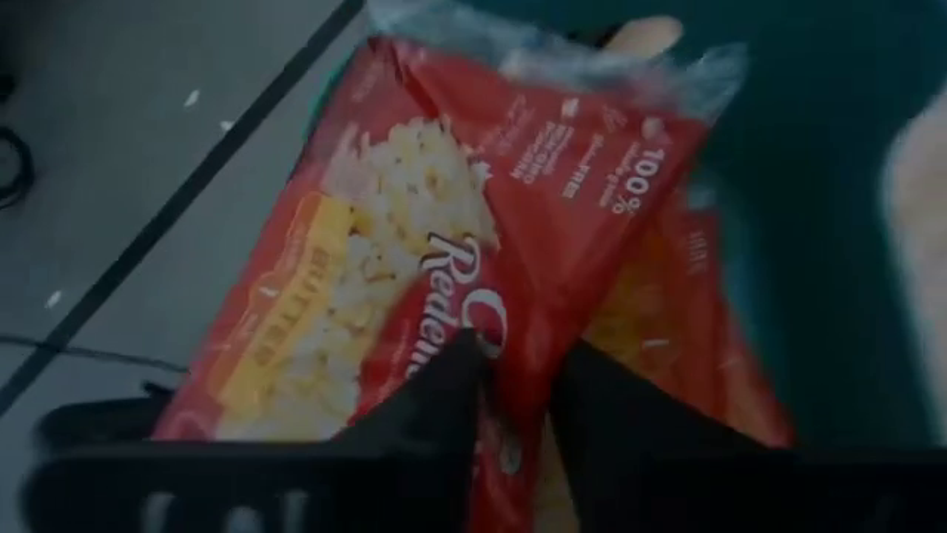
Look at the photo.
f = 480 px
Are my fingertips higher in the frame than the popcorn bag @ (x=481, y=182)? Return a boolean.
False.
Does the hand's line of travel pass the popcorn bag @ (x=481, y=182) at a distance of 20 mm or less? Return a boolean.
False
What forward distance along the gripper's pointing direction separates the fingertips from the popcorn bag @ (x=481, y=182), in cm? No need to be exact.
Looks like 2 cm.
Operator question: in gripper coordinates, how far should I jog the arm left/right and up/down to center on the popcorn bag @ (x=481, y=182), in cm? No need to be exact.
It's 1 cm to the left and 4 cm up.
